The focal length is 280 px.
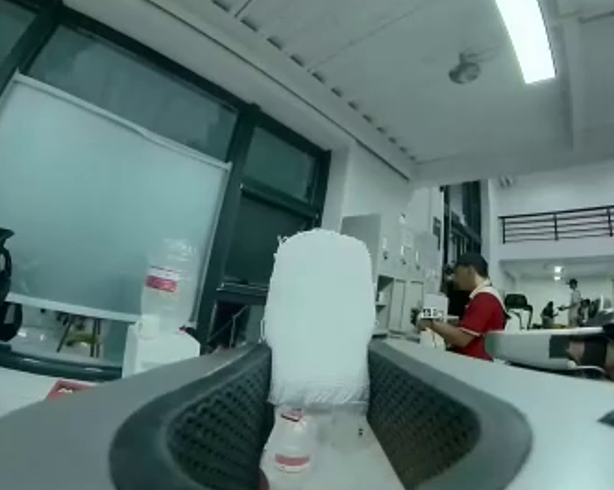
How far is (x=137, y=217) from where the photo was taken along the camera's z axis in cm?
161.0

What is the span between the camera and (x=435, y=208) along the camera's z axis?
3966 millimetres

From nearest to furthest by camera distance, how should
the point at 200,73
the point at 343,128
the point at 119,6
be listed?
the point at 119,6 < the point at 200,73 < the point at 343,128

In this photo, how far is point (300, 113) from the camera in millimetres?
2169

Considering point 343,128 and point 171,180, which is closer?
point 171,180

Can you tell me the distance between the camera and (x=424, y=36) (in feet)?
4.84

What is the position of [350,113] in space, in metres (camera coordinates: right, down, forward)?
(0.410, -1.228, 2.422)

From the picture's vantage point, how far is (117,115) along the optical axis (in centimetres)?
145.2

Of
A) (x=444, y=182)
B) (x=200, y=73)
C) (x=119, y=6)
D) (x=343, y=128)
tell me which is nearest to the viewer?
(x=119, y=6)

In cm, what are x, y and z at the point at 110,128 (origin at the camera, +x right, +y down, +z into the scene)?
(-123.8, -70.2, 144.1)

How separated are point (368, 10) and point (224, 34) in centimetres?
97.6

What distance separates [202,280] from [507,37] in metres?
2.64

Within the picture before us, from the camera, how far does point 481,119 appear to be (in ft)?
7.12

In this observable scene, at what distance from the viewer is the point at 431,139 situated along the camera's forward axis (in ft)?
8.82

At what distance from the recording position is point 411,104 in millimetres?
2212

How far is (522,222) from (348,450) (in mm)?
8163

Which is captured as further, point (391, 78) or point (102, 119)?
point (391, 78)

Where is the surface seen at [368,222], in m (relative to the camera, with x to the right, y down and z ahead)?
(0.492, -0.173, 2.183)

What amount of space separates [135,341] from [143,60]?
1.84m

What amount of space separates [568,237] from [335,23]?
834.3 cm

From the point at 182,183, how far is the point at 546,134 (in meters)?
3.27

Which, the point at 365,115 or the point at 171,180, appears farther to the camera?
the point at 365,115

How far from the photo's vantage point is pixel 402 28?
146.0 centimetres
